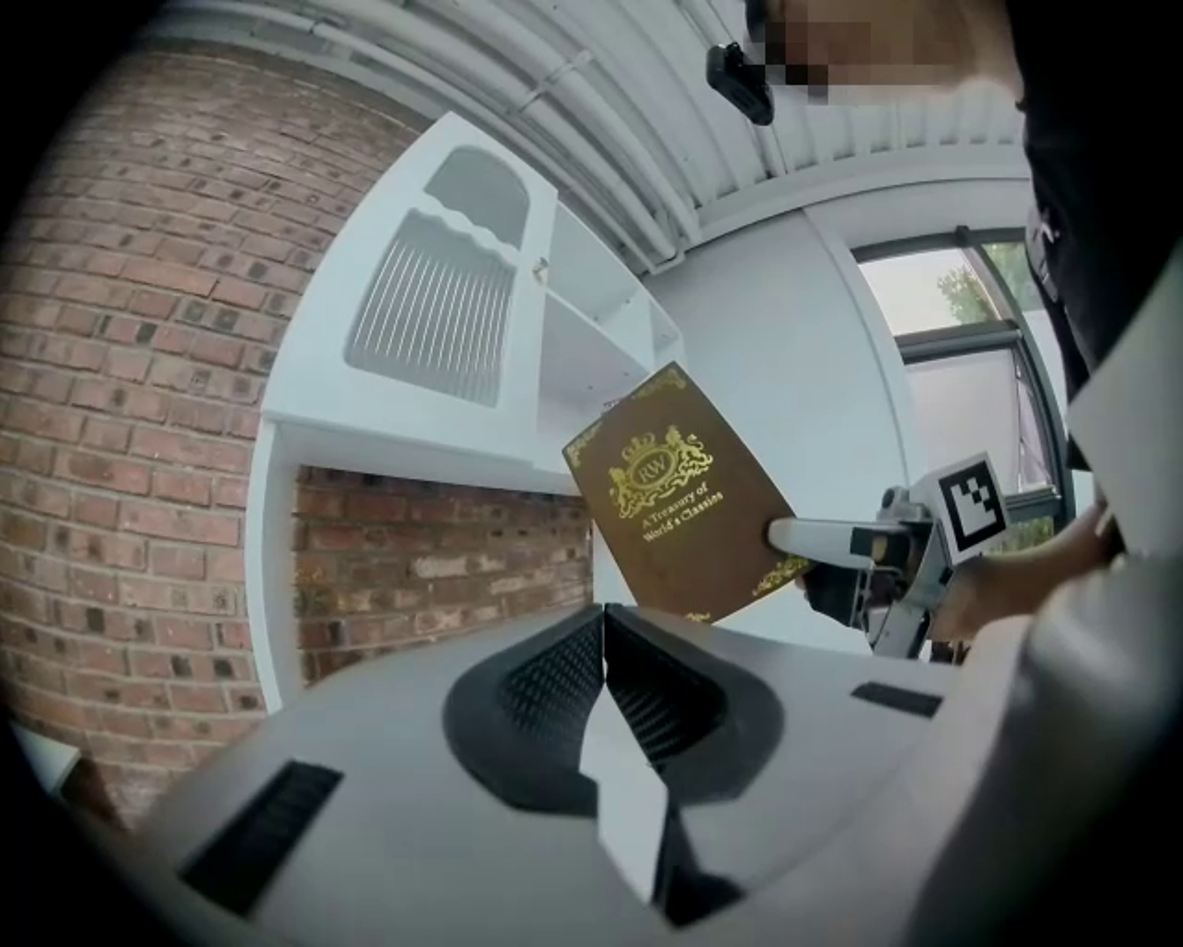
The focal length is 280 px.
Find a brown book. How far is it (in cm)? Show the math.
Pixel: (684, 504)
Endpoints: (614, 556), (753, 455)
Apparent span = √((753 − 614)² + (556 − 455)²) = 172 px
Actual span ≈ 14.9 cm
Distance = focal length × actual span / apparent span = 280 × 14.9 / 172 = 24.3 cm
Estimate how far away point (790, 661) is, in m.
0.056
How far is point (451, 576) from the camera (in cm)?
54.4
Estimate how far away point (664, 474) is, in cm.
24.3
